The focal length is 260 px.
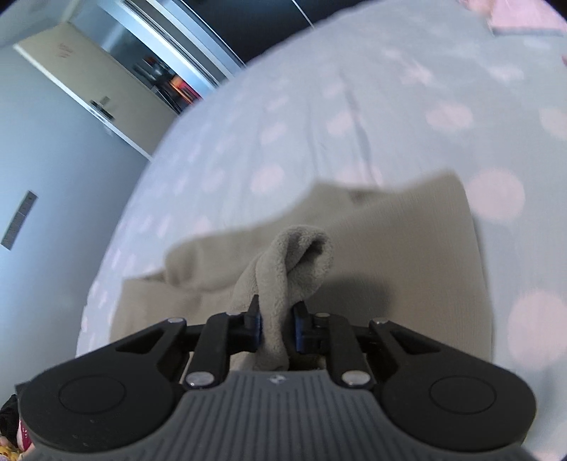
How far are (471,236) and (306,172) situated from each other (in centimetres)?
29.3

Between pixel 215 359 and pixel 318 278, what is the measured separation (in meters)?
0.08

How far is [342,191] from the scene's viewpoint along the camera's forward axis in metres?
0.25

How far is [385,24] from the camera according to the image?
22.53 inches

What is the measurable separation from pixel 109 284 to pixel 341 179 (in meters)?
0.78

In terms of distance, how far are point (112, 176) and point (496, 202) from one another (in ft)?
7.16

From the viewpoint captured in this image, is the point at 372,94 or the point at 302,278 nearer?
the point at 302,278

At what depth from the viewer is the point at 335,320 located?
9.5 centimetres

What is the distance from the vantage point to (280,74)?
0.77 meters

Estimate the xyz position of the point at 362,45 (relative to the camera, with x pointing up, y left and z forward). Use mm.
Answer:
(536, -232, 567)

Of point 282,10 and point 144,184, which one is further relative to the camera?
point 282,10

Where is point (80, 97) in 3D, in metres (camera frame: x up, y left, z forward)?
(1.077, 1.511, 1.383)

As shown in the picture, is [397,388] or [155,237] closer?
[397,388]

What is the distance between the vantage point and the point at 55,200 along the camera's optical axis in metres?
1.34

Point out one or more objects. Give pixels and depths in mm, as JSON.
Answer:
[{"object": "doorway", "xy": [106, 95], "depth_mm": 1618}]

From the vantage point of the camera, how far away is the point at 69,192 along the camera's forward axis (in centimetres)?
142.7

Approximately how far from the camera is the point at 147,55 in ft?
10.78

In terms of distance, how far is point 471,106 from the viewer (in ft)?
0.90
